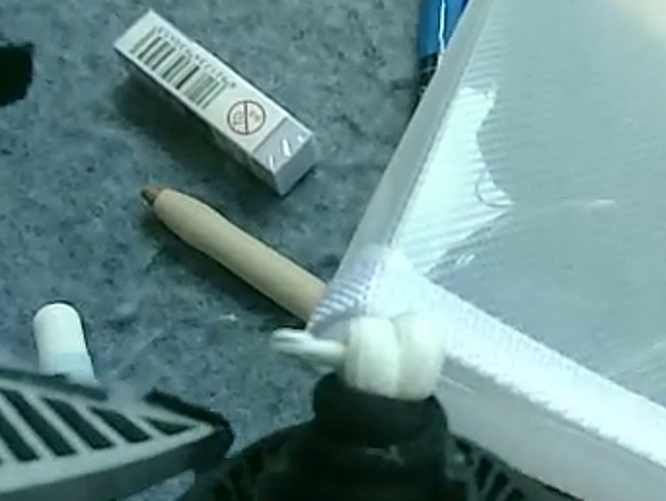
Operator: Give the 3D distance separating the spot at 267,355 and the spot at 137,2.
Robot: 11.4 cm
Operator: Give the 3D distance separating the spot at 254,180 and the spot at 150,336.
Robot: 5.0 cm
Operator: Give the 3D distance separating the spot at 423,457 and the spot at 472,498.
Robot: 0.8 cm
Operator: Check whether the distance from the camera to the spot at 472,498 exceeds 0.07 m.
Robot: yep
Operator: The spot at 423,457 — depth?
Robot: 10.6 cm
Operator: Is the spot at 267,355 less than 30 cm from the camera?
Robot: yep
